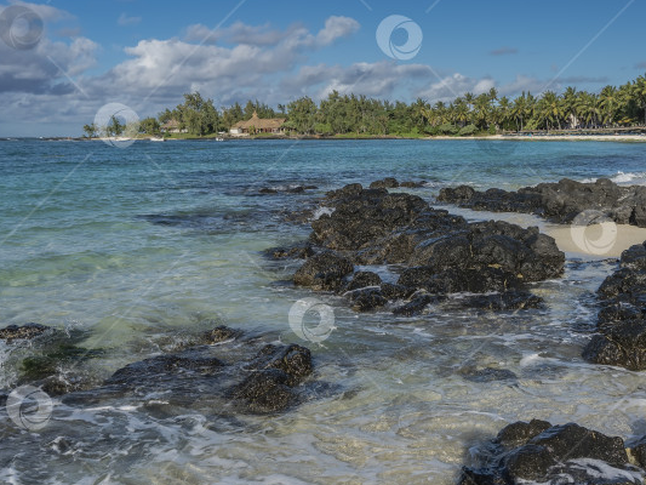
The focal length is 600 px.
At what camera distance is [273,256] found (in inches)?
703

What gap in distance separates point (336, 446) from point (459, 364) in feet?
9.63

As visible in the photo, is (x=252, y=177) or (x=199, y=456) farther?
(x=252, y=177)

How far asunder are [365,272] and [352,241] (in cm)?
460

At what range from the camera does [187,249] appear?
1947 cm

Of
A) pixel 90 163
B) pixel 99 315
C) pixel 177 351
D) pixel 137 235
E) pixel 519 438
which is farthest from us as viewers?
pixel 90 163

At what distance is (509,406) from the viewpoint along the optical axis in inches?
289

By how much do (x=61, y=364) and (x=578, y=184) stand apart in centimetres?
2262

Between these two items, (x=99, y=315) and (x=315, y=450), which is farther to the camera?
(x=99, y=315)

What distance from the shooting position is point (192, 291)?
1406cm

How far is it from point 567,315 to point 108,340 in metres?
8.36

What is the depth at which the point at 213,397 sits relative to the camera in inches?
324

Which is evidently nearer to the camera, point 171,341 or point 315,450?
point 315,450

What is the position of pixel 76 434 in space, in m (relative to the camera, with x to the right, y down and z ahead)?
(-2.91, 2.29, 7.46)

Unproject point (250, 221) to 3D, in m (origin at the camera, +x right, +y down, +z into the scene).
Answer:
(-2.95, -0.87, 25.06)

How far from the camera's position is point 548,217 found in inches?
892

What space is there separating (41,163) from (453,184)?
55.5 meters

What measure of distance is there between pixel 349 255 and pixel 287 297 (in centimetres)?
429

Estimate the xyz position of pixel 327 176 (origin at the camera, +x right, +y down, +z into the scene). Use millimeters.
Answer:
(455, -5370, 48959)

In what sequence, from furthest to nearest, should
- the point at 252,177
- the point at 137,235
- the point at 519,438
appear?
1. the point at 252,177
2. the point at 137,235
3. the point at 519,438

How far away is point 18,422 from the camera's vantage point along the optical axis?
786 cm

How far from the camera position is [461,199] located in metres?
29.3

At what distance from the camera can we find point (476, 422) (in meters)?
7.00
